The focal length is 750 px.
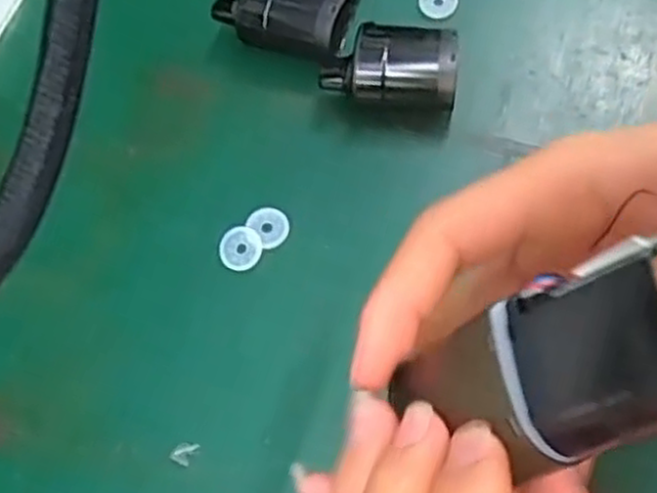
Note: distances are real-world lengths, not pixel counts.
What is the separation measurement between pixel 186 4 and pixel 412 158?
0.14m

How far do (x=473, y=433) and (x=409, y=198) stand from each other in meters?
0.16

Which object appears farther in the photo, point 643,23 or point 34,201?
point 643,23

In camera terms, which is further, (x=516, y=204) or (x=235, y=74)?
(x=235, y=74)

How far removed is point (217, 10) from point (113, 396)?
0.17 metres

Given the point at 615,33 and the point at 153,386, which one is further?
the point at 615,33

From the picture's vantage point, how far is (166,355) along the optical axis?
11.03 inches

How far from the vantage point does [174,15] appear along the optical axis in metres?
0.35

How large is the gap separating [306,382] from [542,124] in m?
0.14

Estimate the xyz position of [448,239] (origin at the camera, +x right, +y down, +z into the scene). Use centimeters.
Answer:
(3.1, -0.2, 19.0)

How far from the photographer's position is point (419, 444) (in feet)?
0.52

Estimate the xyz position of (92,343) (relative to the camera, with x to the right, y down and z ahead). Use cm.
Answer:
(-8.7, 3.6, 28.3)

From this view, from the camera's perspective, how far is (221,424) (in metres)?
0.27

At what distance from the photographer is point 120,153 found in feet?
1.04

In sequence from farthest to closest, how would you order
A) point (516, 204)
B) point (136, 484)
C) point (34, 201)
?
point (136, 484) > point (516, 204) > point (34, 201)

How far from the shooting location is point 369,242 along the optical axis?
0.958ft

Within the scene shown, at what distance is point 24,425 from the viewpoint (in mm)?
276

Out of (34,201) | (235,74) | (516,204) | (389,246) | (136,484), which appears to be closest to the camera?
(34,201)

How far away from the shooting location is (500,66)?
313mm

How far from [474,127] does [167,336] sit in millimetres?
147

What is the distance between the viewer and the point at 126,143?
1.045ft

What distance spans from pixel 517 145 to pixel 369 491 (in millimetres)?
186

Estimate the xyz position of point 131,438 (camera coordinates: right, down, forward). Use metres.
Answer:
(-0.070, 0.069, 0.269)
